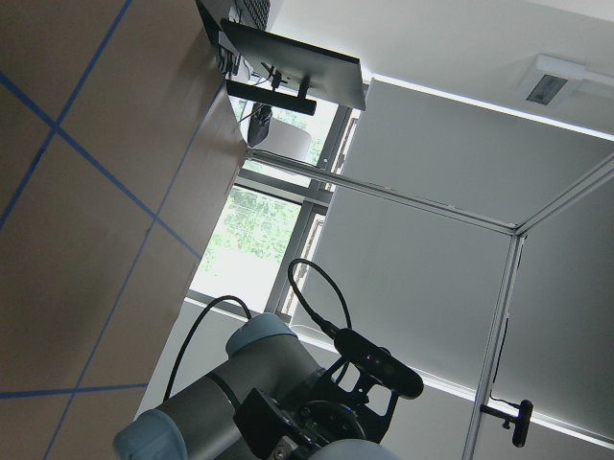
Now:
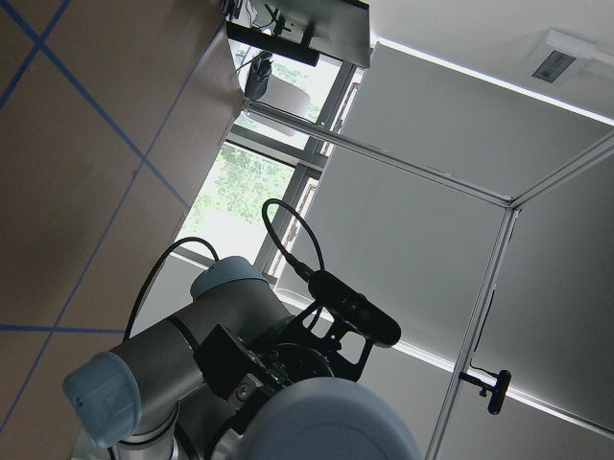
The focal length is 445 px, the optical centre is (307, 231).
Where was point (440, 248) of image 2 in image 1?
[452, 275]
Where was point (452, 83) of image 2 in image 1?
[448, 112]
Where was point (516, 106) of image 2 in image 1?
[514, 130]
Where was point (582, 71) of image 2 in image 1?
[576, 91]
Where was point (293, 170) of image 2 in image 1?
[299, 207]
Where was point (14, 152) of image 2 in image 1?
[35, 228]
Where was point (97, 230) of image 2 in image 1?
[114, 290]
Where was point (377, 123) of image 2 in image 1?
[378, 156]
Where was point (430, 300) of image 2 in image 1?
[446, 328]
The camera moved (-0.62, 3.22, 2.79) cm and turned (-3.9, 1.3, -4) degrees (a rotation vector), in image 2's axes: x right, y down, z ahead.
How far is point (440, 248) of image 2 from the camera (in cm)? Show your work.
In image 1: (452, 275)
Lens distortion: small
Corrected for the turn = (452, 275) rotated by (3.9, -1.3, 4) degrees = (438, 254)
Parallax in y = 254 − 248 = 6 px, too small to triangulate
Depth by eye ≈ 255.5 cm
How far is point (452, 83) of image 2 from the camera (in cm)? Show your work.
In image 1: (448, 112)
Lens distortion: small
Corrected for the turn = (448, 112) rotated by (3.9, -1.3, 4) degrees = (449, 90)
Parallax in y = 90 − 83 = 7 px, too small to triangulate
Depth by eye ≈ 278.8 cm
